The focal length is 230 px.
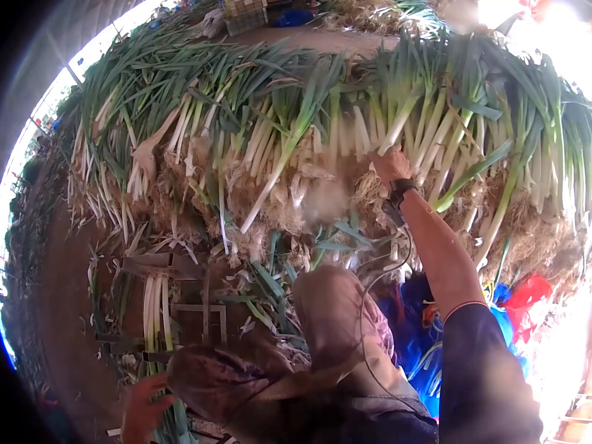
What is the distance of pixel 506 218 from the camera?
15.97 inches

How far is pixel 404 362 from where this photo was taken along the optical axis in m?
0.55

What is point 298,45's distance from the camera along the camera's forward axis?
5.295ft

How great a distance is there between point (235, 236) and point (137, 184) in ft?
1.94

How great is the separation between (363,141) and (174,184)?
72.6cm

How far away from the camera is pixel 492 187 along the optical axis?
16.84 inches

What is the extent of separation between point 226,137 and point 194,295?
2.142 feet

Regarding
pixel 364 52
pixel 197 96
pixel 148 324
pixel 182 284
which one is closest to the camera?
pixel 148 324

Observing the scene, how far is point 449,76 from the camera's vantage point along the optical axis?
1.593 feet

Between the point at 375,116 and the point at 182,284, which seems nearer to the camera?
the point at 375,116

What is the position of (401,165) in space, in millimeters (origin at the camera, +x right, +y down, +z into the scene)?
(225, -126, 446)

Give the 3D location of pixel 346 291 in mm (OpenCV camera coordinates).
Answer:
(92, 129, 402)

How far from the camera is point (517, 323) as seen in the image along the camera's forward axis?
49.1 cm

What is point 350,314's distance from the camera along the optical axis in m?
0.38

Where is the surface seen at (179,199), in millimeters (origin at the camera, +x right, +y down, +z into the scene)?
(-495, -93, 866)

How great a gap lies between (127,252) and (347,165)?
1.25 meters

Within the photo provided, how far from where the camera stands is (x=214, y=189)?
0.75 m

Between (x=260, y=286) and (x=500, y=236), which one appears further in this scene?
(x=260, y=286)

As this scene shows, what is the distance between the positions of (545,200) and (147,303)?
1.34m

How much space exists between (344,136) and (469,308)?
591mm

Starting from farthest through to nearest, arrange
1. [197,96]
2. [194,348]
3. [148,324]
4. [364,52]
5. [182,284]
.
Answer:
[364,52]
[182,284]
[197,96]
[148,324]
[194,348]

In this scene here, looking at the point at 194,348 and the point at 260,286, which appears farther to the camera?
the point at 260,286

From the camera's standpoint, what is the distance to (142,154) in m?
0.72
